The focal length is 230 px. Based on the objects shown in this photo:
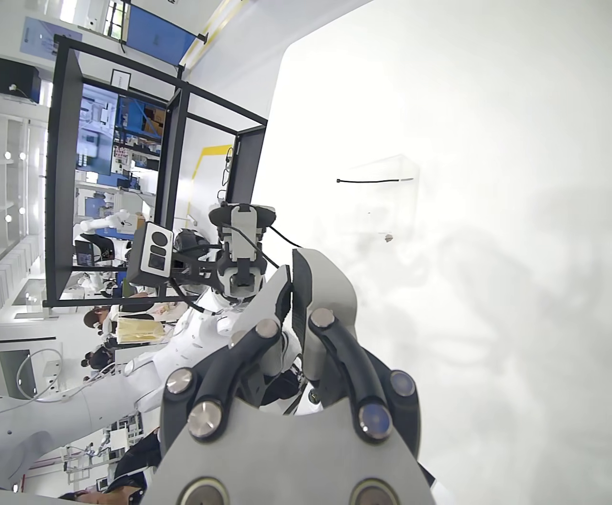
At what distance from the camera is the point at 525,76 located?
0.202 meters

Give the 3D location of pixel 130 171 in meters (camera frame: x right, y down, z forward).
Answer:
(-2.750, -1.293, 3.629)

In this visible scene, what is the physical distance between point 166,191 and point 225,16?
353.7 centimetres

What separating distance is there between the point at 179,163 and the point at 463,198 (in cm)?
87.2

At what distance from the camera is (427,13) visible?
28.0cm

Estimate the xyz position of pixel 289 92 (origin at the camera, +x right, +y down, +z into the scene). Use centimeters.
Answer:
(-2.5, -37.2, 52.5)

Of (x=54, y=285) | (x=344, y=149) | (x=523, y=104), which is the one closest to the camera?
(x=523, y=104)

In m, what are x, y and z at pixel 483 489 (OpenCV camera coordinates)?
(0.195, 0.252, 0.213)

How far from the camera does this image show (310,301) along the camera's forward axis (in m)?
0.092

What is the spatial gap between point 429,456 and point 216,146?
3.072 metres

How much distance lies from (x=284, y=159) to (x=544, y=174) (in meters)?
0.441

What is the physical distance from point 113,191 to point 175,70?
2400 mm

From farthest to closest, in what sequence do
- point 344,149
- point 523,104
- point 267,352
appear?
point 344,149, point 523,104, point 267,352

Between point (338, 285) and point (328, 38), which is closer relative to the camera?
point (338, 285)

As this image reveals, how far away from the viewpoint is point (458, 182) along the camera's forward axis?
25.5 centimetres

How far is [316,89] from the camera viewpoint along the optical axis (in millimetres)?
449

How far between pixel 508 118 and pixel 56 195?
3.368ft

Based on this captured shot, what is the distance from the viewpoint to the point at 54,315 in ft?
11.278

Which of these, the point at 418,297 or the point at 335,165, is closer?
the point at 418,297

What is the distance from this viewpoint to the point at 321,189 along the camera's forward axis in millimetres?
427

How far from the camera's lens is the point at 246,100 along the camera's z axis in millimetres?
2202

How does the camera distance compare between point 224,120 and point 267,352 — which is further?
point 224,120

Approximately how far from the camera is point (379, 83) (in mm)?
339
